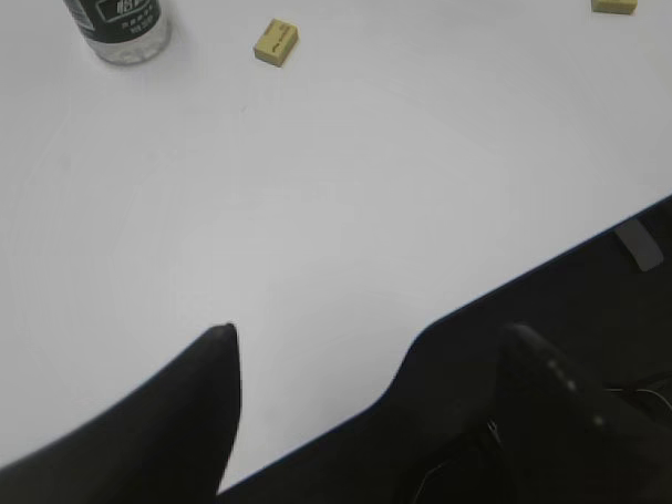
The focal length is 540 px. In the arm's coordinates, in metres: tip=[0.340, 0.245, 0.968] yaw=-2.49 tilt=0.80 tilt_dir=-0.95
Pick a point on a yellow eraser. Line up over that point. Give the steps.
Yellow eraser: at (279, 38)
Spot straight below the gripper: (347, 433)
Gap right in the image ≈ -0.055 m
Gap up in the image ≈ 0.271 m
Image right, in the arm's axes = (cos(yaw), sin(yaw)) = (cos(-2.49), sin(-2.49)) = (-0.795, -0.606)
Image up, in the arm's axes = (-sin(yaw), cos(yaw)) = (0.606, -0.795)
Move = gap right × image right + gap up × image up = -0.055 × (-0.795, -0.606) + 0.271 × (0.606, -0.795) = (0.208, -0.182) m
Target = tip + move = (0.340, 0.245) + (0.208, -0.182) = (0.548, 0.063) m
Distance to move = √(0.208² + (-0.182)²) = 0.276 m
Lined up before moving (within 0.02 m)? 0.276 ≥ 0.02, so no
